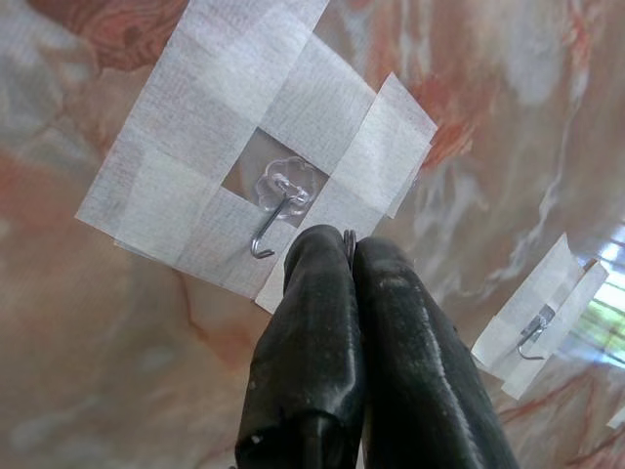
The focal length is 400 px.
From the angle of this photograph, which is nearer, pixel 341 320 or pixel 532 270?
pixel 341 320

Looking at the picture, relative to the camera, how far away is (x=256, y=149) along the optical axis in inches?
5.02

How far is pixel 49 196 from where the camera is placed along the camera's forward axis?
108mm

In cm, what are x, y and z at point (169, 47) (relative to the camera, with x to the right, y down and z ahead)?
(-3.8, -5.0, 10.5)

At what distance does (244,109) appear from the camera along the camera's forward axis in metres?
0.120

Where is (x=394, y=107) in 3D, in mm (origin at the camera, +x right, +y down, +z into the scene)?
(30, -46, 144)

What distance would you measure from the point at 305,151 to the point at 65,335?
0.099 metres

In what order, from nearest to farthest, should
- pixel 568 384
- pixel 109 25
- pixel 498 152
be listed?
pixel 109 25
pixel 498 152
pixel 568 384

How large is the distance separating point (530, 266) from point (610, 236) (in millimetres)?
75

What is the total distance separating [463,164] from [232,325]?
11.9 centimetres

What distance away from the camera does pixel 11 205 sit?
4.14 inches

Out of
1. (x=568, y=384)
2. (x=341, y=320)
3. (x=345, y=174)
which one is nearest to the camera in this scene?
(x=341, y=320)

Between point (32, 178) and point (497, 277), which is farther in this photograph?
point (497, 277)

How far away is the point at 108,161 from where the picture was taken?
11.1cm

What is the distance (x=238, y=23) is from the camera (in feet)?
0.361

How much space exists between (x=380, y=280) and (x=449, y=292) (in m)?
0.149

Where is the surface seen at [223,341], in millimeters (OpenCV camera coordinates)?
(-35, 43, 154)

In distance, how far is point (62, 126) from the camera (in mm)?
103

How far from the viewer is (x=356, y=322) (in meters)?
0.064

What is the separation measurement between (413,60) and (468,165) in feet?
0.185

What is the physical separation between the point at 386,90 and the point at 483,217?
8.9cm

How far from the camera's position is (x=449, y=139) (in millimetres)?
162

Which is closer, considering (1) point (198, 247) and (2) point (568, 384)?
(1) point (198, 247)
